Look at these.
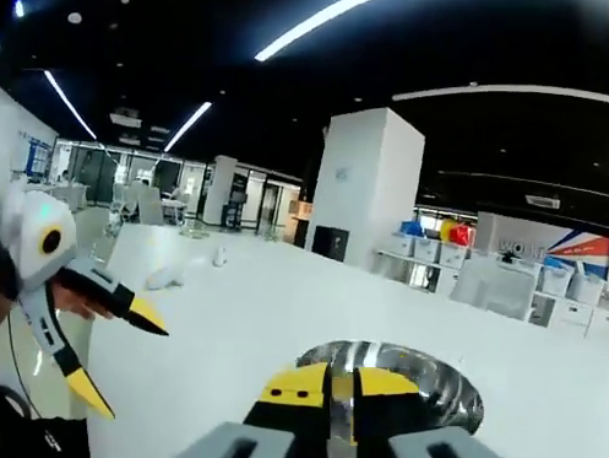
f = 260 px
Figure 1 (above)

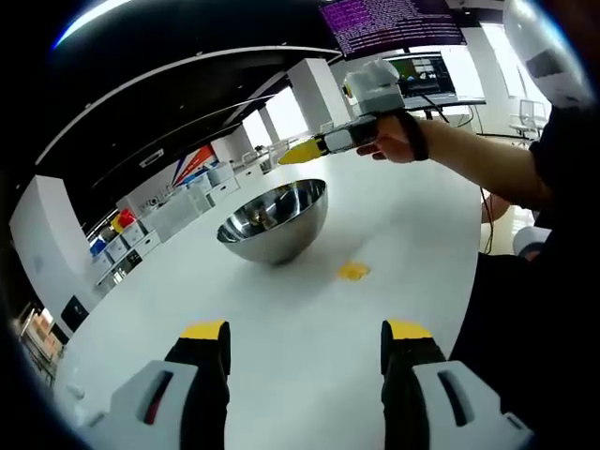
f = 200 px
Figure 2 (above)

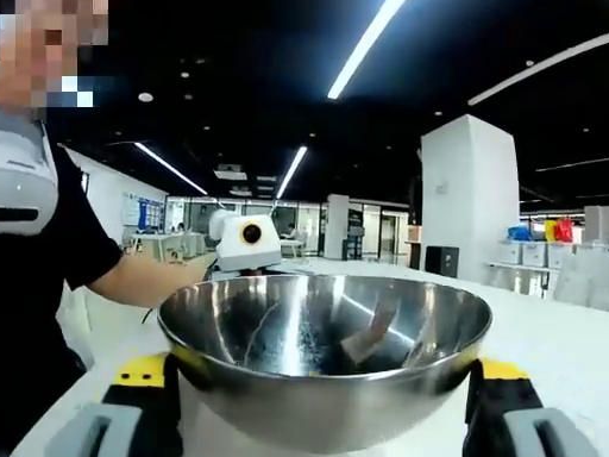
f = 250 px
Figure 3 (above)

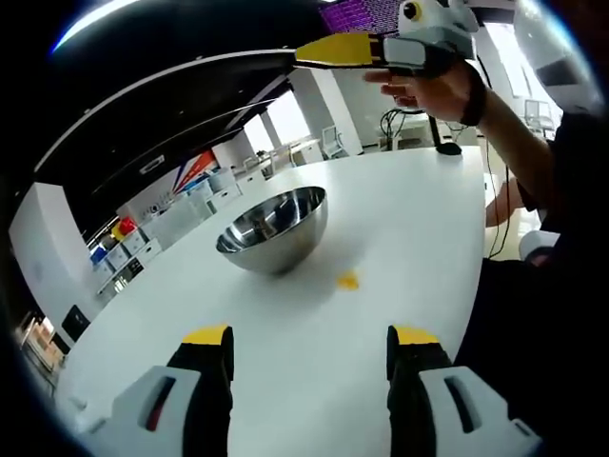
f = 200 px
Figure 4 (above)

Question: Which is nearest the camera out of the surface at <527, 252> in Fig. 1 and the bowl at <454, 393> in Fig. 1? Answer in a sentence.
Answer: Between the surface at <527, 252> in Fig. 1 and the bowl at <454, 393> in Fig. 1, the lens is nearest to the bowl at <454, 393> in Fig. 1.

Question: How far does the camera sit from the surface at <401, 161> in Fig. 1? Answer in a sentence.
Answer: From the look of it, the surface at <401, 161> in Fig. 1 is 3.22 metres from the camera.

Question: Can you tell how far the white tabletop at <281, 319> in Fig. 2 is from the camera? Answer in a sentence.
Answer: Looking through the camera, the white tabletop at <281, 319> in Fig. 2 is about 0.23 metres away.

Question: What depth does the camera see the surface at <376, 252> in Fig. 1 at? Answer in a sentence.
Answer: The distance between the lens and the surface at <376, 252> in Fig. 1 is 3.04 metres.

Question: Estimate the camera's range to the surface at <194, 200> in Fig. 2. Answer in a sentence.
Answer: From where the picture was taken, the surface at <194, 200> in Fig. 2 is about 1.24 metres away.

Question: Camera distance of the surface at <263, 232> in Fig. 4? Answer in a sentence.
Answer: Seen from the camera, the surface at <263, 232> in Fig. 4 lies at a depth of 0.38 metres.

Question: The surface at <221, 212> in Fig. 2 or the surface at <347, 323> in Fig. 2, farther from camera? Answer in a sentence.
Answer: Out of the surface at <221, 212> in Fig. 2 and the surface at <347, 323> in Fig. 2, the one further from the camera is the surface at <221, 212> in Fig. 2.

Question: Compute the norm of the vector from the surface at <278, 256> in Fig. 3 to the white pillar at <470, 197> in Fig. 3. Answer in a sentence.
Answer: The segment joining the surface at <278, 256> in Fig. 3 and the white pillar at <470, 197> in Fig. 3 has a length of 2.88 metres.

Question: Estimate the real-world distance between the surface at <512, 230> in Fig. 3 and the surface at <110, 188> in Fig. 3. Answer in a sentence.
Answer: Measured point to point, the surface at <512, 230> in Fig. 3 and the surface at <110, 188> in Fig. 3 are 8.17 metres apart.

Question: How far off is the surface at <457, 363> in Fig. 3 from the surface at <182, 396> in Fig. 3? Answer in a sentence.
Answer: A string stretched from the surface at <182, 396> in Fig. 3 to the surface at <457, 363> in Fig. 3 would measure 0.29 metres.

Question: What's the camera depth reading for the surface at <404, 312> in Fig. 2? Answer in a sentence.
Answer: The surface at <404, 312> in Fig. 2 lies at roughly 0.17 metres from the camera.

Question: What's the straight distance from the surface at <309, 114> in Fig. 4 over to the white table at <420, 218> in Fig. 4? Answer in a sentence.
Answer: distance from the surface at <309, 114> in Fig. 4 to the white table at <420, 218> in Fig. 4 is roughly 4.52 metres

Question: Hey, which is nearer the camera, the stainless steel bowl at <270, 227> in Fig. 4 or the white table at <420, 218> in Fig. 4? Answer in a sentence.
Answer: The nearer to the camera, of the stainless steel bowl at <270, 227> in Fig. 4 and the white table at <420, 218> in Fig. 4, is the white table.

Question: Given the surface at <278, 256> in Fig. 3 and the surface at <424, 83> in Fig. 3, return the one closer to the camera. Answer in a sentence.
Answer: Comparing the surface at <278, 256> in Fig. 3 with the surface at <424, 83> in Fig. 3, the nearer to the camera is the surface at <278, 256> in Fig. 3.

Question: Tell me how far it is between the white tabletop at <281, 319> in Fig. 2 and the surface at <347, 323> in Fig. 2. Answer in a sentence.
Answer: The segment joining the white tabletop at <281, 319> in Fig. 2 and the surface at <347, 323> in Fig. 2 has a length of 0.08 metres.

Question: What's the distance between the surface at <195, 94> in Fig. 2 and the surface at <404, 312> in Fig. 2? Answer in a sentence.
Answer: A string stretched from the surface at <195, 94> in Fig. 2 to the surface at <404, 312> in Fig. 2 would measure 4.52 metres.

